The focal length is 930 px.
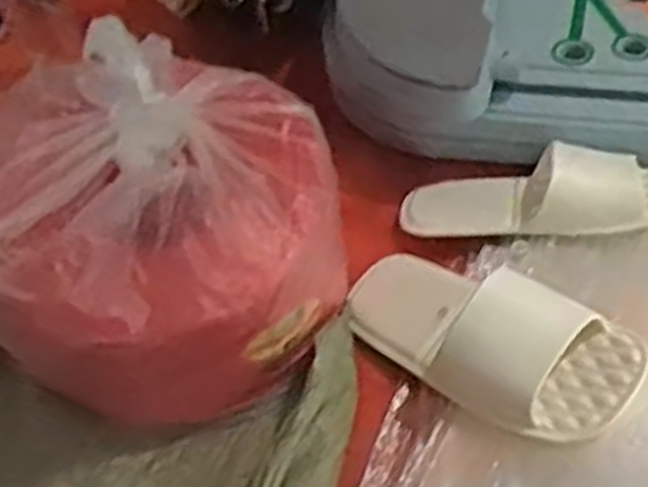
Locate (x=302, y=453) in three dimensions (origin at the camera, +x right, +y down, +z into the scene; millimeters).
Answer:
(-14, 142, 628)

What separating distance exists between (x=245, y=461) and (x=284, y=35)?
1.438 feet

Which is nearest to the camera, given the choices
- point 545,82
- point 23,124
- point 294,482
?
point 294,482

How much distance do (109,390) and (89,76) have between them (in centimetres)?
22.8

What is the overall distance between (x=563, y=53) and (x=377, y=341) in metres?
0.332

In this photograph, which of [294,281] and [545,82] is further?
[545,82]

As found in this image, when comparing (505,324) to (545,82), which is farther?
(545,82)

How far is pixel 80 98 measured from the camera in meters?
0.709

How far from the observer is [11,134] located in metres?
0.691

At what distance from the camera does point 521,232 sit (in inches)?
28.93

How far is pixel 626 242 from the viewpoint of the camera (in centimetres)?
71.5

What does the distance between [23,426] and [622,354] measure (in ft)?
1.427

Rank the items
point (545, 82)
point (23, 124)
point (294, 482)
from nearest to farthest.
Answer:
point (294, 482) → point (23, 124) → point (545, 82)

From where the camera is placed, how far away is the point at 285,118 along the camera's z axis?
733mm

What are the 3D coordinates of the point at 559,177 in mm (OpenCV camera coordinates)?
(184, -52, 717)

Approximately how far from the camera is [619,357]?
0.624 m

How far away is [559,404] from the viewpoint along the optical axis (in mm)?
622

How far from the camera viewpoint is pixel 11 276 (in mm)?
616

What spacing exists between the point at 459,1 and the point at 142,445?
0.586m

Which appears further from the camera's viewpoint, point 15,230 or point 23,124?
point 23,124

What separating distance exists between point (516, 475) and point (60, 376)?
331 millimetres

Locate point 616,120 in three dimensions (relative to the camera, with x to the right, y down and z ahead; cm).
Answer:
(24.9, -10.5, 77.8)

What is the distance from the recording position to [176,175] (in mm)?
650
